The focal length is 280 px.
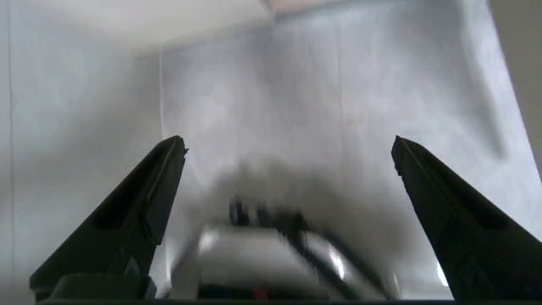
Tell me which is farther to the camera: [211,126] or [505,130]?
[211,126]

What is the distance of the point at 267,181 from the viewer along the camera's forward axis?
29.65 inches

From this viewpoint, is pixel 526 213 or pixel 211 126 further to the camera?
pixel 211 126

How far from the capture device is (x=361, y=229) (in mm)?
660

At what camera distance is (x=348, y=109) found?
0.684m

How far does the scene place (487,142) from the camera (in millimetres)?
568

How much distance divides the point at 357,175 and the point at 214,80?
48.9 cm

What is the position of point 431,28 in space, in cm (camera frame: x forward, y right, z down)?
(60.4, 35.5, -27.1)

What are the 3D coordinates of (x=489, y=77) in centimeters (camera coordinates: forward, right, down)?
(56.5, 45.3, -15.3)

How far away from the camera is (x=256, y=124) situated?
780 millimetres

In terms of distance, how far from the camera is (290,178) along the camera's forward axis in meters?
0.728

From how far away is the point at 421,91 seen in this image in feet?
2.030

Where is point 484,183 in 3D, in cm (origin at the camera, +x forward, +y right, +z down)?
(57.0, 44.6, 6.6)

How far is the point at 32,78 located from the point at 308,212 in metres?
0.641

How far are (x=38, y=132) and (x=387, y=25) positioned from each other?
767mm

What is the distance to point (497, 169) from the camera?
0.561 metres

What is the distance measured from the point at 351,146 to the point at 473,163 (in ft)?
0.830

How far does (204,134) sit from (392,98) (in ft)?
1.740

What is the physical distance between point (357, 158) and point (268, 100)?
0.946 ft

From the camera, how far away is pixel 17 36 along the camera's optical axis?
47.8 centimetres
